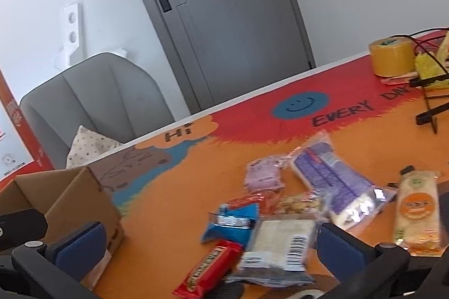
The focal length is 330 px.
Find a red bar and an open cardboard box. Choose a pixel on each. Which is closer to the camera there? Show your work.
Red bar: at (209, 267), depth ≈ 26.9 cm
Open cardboard box: at (76, 194), depth ≈ 31.5 cm
Comparison: 26.9 < 31.5
Closer: red bar
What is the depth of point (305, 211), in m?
0.277
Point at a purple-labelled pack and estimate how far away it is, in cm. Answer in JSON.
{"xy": [331, 176], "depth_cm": 29.6}
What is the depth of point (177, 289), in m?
0.271
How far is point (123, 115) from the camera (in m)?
1.069
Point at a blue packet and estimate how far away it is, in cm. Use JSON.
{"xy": [231, 220], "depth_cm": 30.0}
